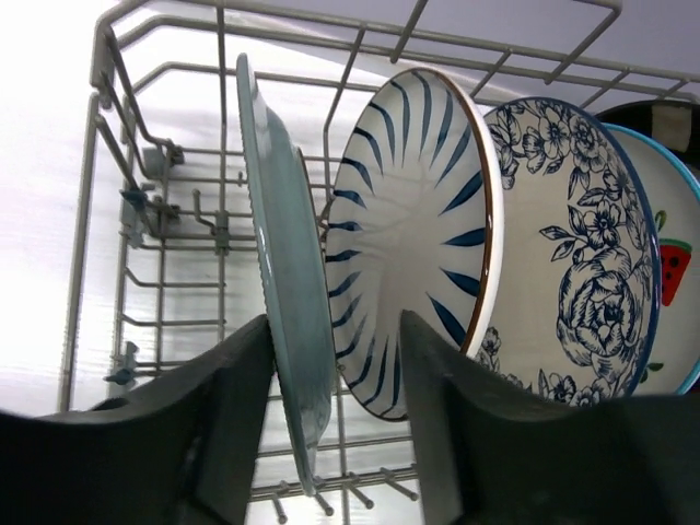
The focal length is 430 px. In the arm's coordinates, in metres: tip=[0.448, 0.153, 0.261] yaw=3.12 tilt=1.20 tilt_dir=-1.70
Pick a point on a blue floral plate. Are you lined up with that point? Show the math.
Blue floral plate: pixel (570, 275)
Where the gripper would land if lowered straight down: (277, 371)
Gap right in the image ≈ 0.143 m
Gap up in the image ≈ 0.040 m
Image right, in the arm's axes = (cos(yaw), sin(yaw)) = (cos(3.12), sin(3.12)) = (-1.000, 0.022)
Image up, in the arm's axes = (-sin(yaw), cos(yaw)) = (-0.022, -1.000)
Move = gap right * image right + gap up * image up = 0.143 * (-1.000, 0.022) + 0.040 * (-0.022, -1.000) = (-0.144, -0.037) m
New position = tip + move = (0.448, 0.153) + (-0.144, -0.037) = (0.304, 0.116) m
Length of the move = sqrt((-0.144)^2 + (-0.037)^2) = 0.149 m
Lined up (within 0.02 m)? 0.149 >= 0.02, so no
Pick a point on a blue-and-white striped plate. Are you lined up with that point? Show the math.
Blue-and-white striped plate: pixel (421, 219)
Where the gripper would land if lowered straight down: (277, 371)
Gap right in the image ≈ 0.060 m
Gap up in the image ≈ 0.070 m
Image right, in the arm's axes = (cos(yaw), sin(yaw)) = (cos(3.12), sin(3.12)) = (-1.000, 0.022)
Image up, in the arm's axes = (-sin(yaw), cos(yaw)) = (-0.022, -1.000)
Move = gap right * image right + gap up * image up = 0.060 * (-1.000, 0.022) + 0.070 * (-0.022, -1.000) = (-0.062, -0.069) m
New position = tip + move = (0.448, 0.153) + (-0.062, -0.069) = (0.386, 0.084) m
Length of the move = sqrt((-0.062)^2 + (-0.069)^2) = 0.093 m
Lined up (within 0.02 m)? 0.093 >= 0.02, so no
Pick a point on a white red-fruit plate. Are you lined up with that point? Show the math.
White red-fruit plate: pixel (673, 295)
Where the gripper would land if lowered straight down: (277, 371)
Gap right in the image ≈ 0.195 m
Gap up in the image ≈ 0.027 m
Image right, in the arm's axes = (cos(yaw), sin(yaw)) = (cos(3.12), sin(3.12)) = (-1.000, 0.022)
Image up, in the arm's axes = (-sin(yaw), cos(yaw)) = (-0.022, -1.000)
Move = gap right * image right + gap up * image up = 0.195 * (-1.000, 0.022) + 0.027 * (-0.022, -1.000) = (-0.196, -0.023) m
New position = tip + move = (0.448, 0.153) + (-0.196, -0.023) = (0.252, 0.130) m
Length of the move = sqrt((-0.196)^2 + (-0.023)^2) = 0.197 m
Lined up (within 0.02 m)? 0.197 >= 0.02, so no
